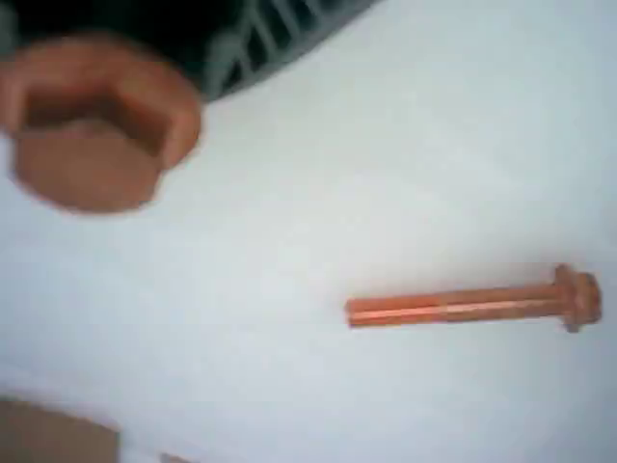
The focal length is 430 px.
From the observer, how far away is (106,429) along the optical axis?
19.8 cm

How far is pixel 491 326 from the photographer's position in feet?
0.718

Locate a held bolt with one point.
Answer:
(97, 126)
